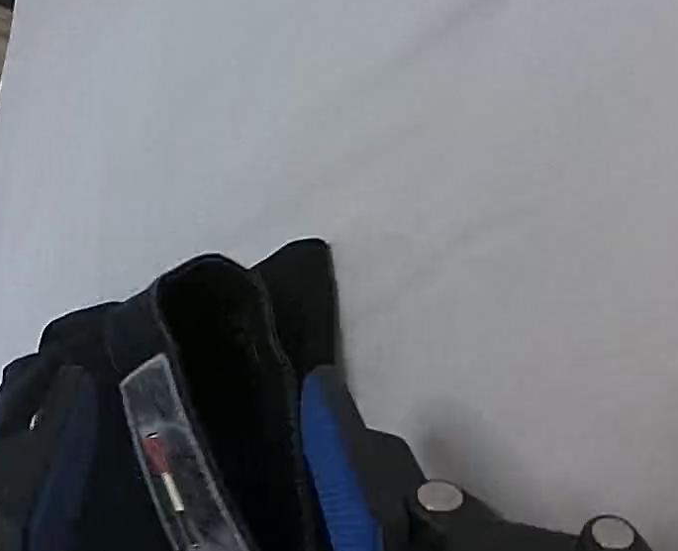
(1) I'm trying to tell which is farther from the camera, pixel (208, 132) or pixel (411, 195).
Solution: Pixel (208, 132)
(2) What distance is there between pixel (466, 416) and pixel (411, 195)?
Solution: 7.2 centimeters
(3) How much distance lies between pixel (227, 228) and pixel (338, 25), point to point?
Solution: 9.9 centimeters
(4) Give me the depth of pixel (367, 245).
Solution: 20.3 centimeters
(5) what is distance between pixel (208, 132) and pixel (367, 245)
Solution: 13.1 centimeters
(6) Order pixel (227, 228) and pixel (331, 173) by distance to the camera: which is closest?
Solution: Pixel (331, 173)
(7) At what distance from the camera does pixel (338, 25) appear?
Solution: 23.9 centimeters
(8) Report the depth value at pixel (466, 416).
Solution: 16.2 centimeters
